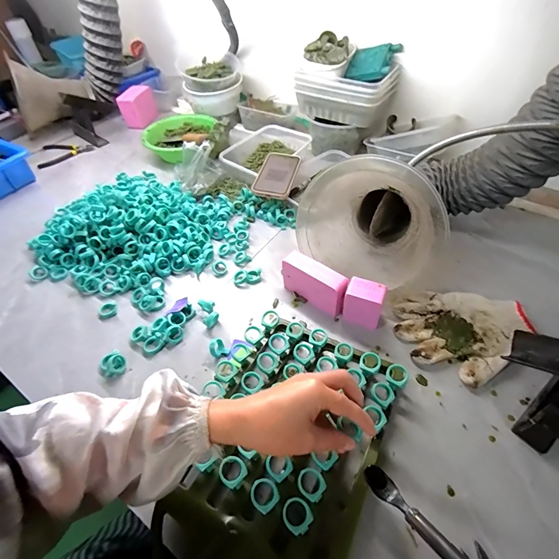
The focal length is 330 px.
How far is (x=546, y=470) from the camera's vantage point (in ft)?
1.247

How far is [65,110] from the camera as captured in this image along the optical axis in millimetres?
1015

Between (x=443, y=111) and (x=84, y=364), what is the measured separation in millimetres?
910

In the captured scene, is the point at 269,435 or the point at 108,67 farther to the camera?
the point at 108,67

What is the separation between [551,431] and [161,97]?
122.3 cm

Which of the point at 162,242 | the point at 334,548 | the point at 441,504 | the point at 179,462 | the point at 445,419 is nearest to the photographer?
the point at 179,462

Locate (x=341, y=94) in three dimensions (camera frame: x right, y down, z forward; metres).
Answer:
(0.137, -0.409, 0.730)

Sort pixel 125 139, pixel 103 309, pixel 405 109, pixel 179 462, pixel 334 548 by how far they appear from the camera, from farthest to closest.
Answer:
pixel 125 139 → pixel 405 109 → pixel 103 309 → pixel 334 548 → pixel 179 462

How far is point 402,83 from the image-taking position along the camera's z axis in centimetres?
77.7

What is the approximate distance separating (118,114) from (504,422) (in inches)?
51.19

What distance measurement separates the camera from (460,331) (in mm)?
495

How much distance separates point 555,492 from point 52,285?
0.804 metres

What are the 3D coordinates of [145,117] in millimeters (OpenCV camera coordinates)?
(-424, -511, 1047)

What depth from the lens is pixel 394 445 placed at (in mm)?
405

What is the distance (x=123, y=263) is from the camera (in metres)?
0.616

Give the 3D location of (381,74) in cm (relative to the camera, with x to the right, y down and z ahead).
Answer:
(21.9, -44.0, 71.1)

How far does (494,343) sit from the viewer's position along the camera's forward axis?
48.2 cm

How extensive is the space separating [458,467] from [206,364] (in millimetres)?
349

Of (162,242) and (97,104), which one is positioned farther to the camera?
(97,104)

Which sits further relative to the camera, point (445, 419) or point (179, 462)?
point (445, 419)

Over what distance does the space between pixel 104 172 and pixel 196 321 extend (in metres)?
0.635

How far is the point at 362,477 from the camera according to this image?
362 mm

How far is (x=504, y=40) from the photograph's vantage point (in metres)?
0.681
